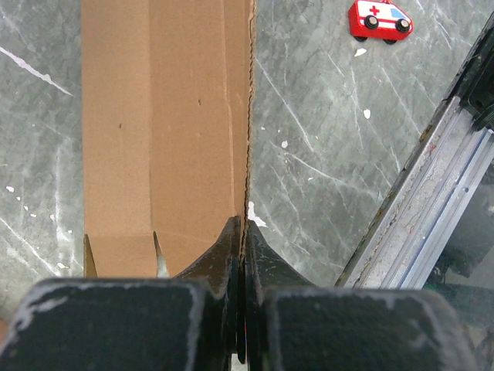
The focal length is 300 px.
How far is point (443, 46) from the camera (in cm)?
36.9
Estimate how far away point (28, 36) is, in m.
0.276
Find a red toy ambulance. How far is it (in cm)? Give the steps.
Location: (380, 18)
Edge pixels: (349, 21), (412, 21)
Apparent span = 412 - 349 = 63 px
True span ~ 7.2 cm
Distance = focal length * true span / apparent span = 300 * 7.2 / 63 = 34.3 cm
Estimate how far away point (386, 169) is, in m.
0.349
